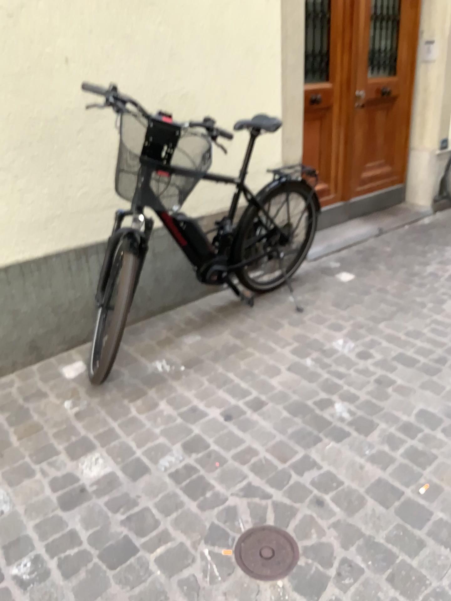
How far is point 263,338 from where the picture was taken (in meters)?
2.61

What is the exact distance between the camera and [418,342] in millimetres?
2512

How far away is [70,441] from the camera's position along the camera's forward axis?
77.7 inches

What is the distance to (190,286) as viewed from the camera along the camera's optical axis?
3.00m

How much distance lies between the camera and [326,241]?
3.88 meters

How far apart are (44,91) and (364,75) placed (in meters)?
2.64

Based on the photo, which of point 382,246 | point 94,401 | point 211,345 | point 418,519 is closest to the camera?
point 418,519

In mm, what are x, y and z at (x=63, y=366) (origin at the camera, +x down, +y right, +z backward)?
(326, -787, -2453)

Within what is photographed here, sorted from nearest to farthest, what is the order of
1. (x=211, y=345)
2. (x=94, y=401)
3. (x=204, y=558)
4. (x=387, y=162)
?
(x=204, y=558), (x=94, y=401), (x=211, y=345), (x=387, y=162)

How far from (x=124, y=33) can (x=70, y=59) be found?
30cm

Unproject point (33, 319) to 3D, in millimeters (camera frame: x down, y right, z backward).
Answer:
(98, -924, -2424)

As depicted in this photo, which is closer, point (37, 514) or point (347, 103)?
point (37, 514)

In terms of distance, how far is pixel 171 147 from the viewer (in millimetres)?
1970

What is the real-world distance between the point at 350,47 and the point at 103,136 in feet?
7.15

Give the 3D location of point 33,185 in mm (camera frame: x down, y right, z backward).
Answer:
(-502, -858, -2252)

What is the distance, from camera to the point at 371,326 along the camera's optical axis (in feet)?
8.81

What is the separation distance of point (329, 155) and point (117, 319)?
8.35 feet

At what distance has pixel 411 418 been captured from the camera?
201 centimetres

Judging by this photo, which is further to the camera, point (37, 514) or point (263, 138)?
point (263, 138)

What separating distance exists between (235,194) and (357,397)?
1.14m

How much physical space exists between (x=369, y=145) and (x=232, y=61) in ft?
6.24

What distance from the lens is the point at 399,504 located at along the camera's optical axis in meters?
1.63

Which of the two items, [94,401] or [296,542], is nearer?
[296,542]
